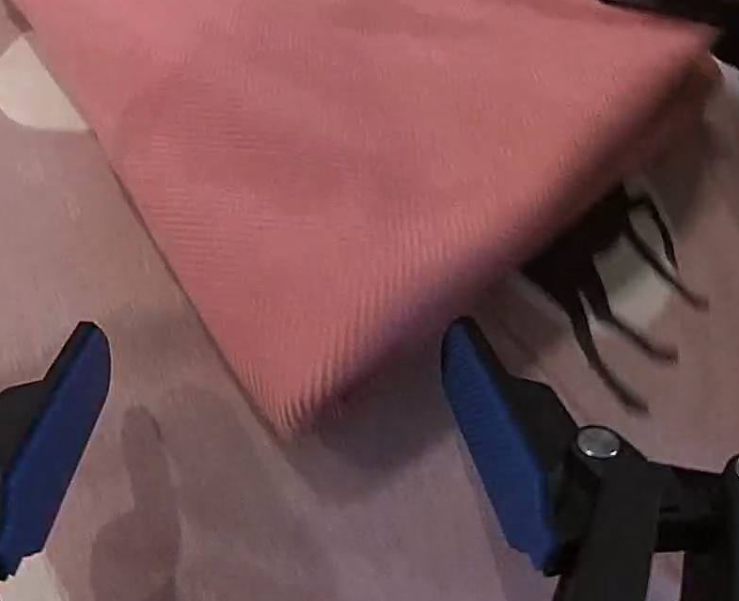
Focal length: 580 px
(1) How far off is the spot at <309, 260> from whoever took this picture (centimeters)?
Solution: 12.2 centimetres
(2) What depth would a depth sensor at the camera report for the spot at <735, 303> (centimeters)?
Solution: 15.9 centimetres
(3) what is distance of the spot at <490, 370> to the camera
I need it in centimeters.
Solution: 10.3 centimetres
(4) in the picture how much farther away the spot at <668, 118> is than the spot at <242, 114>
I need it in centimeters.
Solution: 2.7 centimetres
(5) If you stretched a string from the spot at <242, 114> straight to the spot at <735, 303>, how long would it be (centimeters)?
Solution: 15.9 centimetres
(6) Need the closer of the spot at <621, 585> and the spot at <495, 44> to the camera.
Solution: the spot at <621, 585>
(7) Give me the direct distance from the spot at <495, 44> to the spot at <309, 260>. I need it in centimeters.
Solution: 7.7 centimetres
